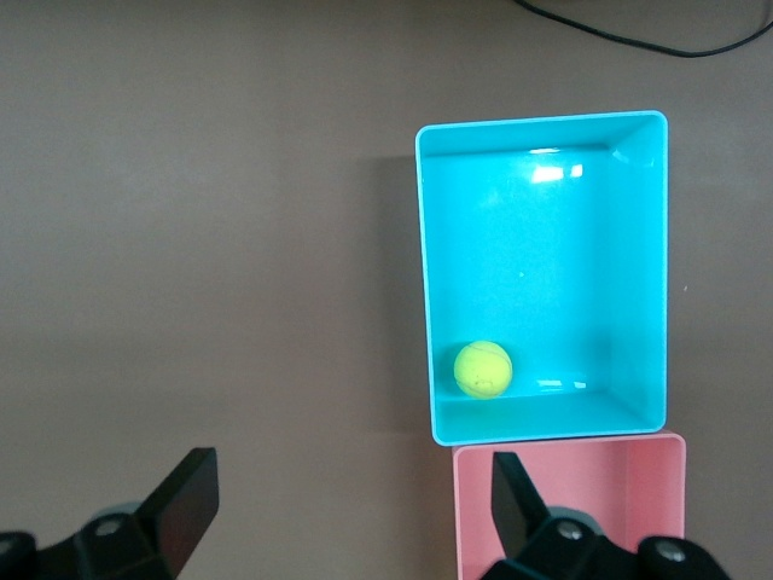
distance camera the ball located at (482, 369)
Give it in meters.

0.51 m

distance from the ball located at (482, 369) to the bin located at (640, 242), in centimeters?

22 cm

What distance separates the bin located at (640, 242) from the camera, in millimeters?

493 mm

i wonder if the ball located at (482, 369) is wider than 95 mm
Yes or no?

no

